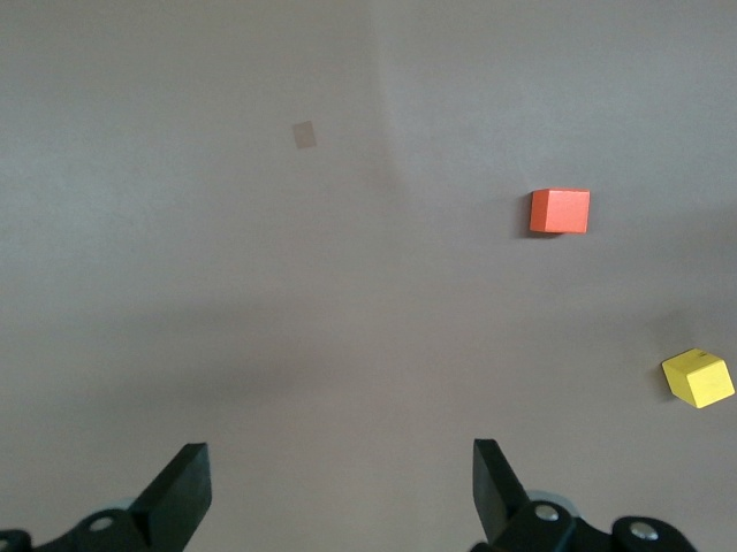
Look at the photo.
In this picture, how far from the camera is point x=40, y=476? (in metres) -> 0.586 metres
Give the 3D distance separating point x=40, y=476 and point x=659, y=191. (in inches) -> 34.6 inches
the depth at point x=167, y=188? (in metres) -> 0.533 metres
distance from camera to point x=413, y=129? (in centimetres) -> 53.0 centimetres
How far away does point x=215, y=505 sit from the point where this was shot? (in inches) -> 23.6 inches
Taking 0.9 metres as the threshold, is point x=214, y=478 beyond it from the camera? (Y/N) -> N
